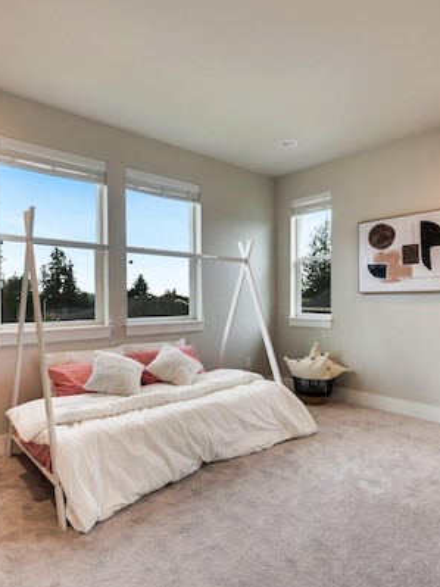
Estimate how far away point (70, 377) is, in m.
2.945
